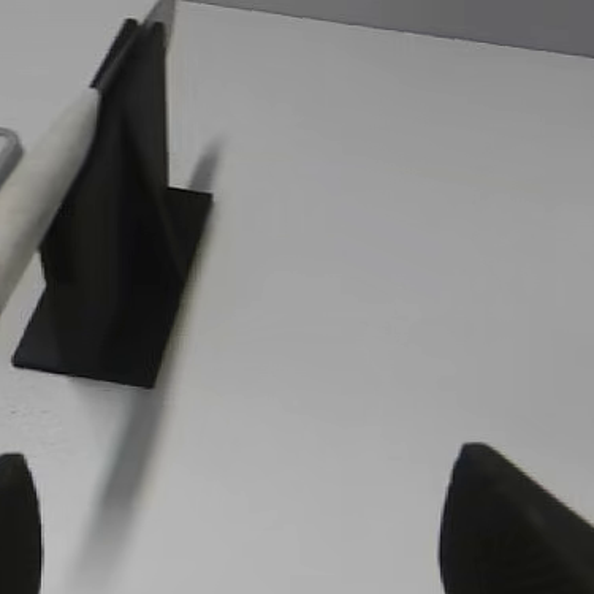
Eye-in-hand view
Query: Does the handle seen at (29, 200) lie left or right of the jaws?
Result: left
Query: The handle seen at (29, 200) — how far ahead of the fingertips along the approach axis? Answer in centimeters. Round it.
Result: around 19 cm
